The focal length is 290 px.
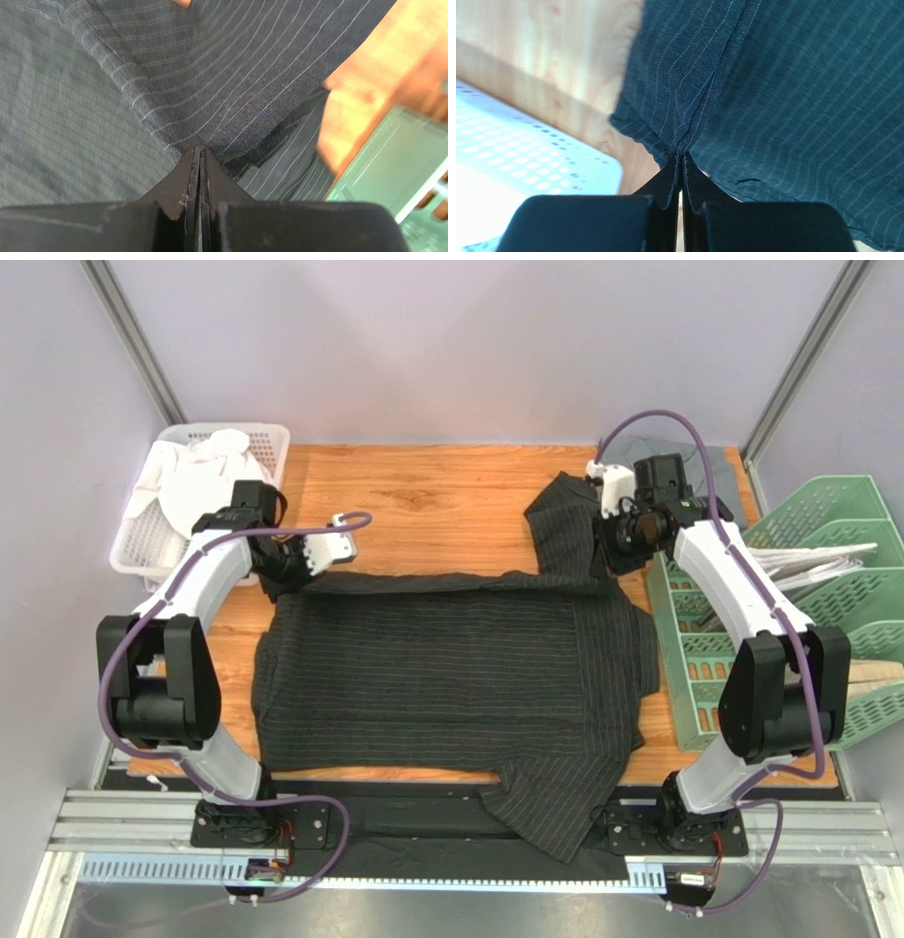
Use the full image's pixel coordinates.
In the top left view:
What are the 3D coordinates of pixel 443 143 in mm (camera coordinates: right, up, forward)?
(134, -11, 184)

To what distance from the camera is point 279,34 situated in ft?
0.74

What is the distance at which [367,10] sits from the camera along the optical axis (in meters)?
0.22

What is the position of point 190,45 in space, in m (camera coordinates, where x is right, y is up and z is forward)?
(-0.029, 0.069, 0.243)

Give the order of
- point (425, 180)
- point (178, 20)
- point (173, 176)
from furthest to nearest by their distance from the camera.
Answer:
point (178, 20), point (425, 180), point (173, 176)

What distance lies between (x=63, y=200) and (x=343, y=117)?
313 mm

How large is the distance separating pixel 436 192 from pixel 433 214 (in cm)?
2.3

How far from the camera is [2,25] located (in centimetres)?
26.5

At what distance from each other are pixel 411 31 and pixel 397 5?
0.03 metres

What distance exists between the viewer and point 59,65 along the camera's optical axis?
27.3 cm

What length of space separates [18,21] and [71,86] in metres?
0.08

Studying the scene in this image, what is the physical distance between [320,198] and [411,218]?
8.1 cm

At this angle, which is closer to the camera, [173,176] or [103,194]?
[173,176]

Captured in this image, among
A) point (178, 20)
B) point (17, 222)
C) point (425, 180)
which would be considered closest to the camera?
point (17, 222)

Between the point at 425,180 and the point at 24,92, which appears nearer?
the point at 425,180

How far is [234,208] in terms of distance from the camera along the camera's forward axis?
3.4cm

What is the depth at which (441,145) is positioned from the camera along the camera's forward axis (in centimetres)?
18.5

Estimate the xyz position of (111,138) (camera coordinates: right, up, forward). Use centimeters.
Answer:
(-11.7, -1.4, 29.2)

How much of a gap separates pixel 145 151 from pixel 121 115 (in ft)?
0.14

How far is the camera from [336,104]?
26.2 centimetres

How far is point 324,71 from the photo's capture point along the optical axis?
0.736ft

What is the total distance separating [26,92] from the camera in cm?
28.6

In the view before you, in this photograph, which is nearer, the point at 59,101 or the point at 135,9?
the point at 135,9
